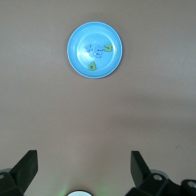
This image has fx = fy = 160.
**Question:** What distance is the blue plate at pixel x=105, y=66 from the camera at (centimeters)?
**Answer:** around 60.1 cm

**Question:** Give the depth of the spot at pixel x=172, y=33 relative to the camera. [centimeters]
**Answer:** around 58.9 cm

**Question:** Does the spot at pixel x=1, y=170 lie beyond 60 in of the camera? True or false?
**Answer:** false

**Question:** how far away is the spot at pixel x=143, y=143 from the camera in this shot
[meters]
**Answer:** around 0.657 m

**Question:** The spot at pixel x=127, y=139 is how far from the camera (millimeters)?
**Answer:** around 655 mm

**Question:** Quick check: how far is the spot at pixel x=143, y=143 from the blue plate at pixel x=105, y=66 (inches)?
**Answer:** around 13.9 in

